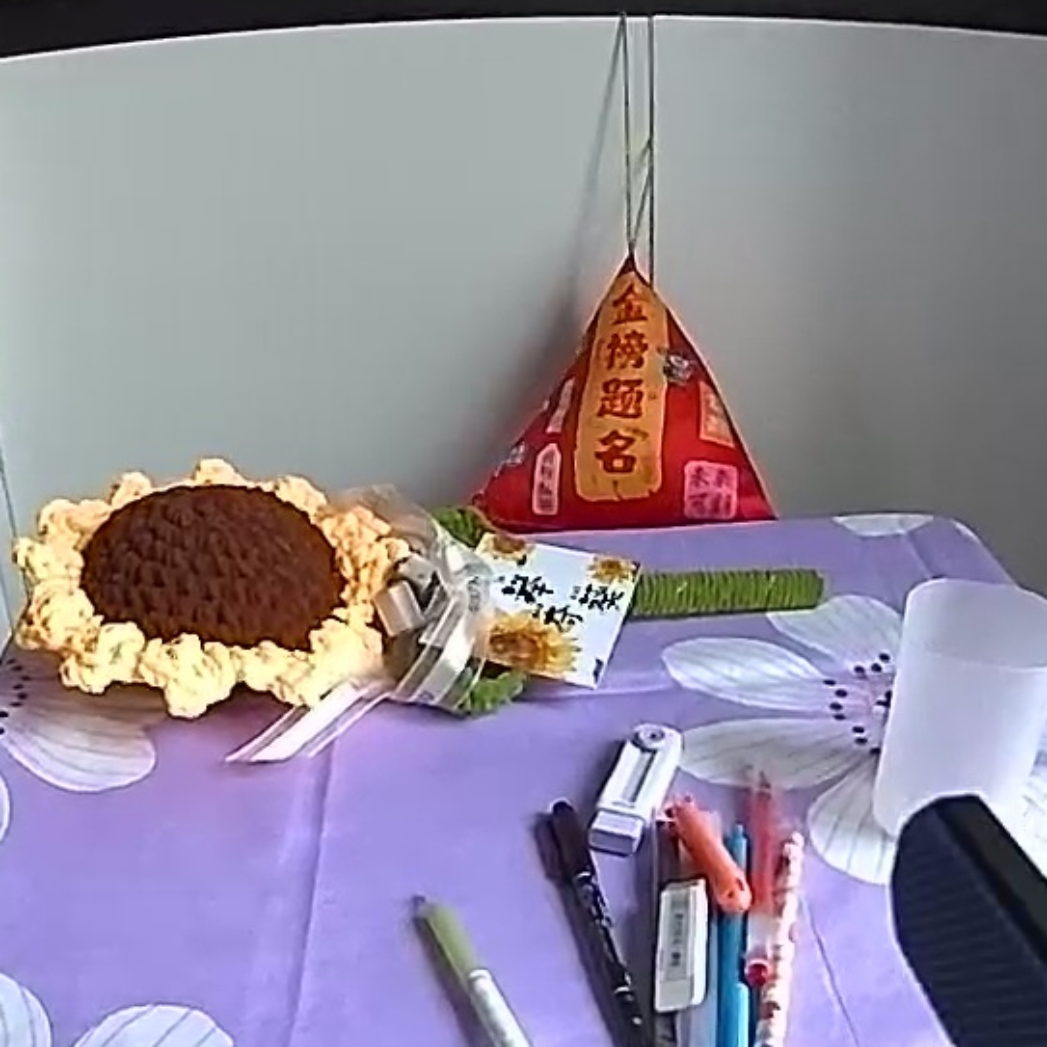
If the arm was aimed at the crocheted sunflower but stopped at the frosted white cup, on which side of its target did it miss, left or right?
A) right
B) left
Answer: A
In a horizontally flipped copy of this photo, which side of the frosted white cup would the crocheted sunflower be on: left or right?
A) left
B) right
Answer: B
